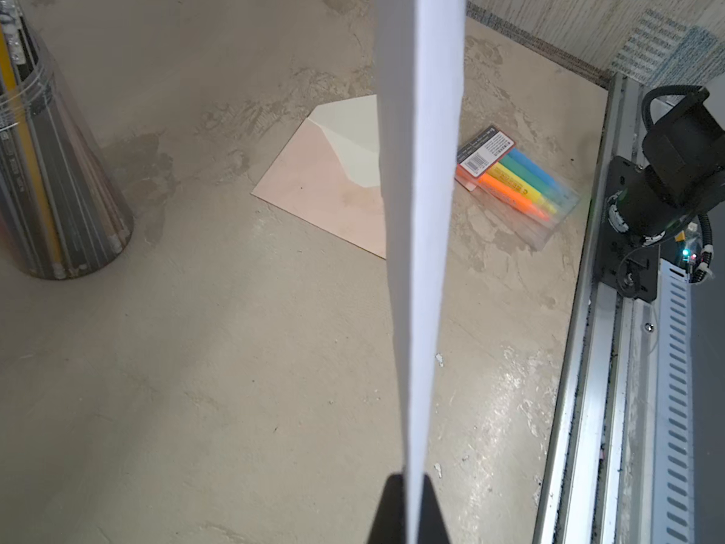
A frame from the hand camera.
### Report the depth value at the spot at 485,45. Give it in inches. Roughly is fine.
About 23 in.

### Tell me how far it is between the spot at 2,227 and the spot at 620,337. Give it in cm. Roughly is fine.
About 51 cm.

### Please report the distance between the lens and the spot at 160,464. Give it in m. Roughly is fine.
About 0.29 m.

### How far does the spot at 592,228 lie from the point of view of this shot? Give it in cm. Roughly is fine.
About 45 cm.

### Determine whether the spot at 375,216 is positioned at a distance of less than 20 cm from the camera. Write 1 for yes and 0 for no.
0

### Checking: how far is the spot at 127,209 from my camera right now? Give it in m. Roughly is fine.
About 0.36 m.

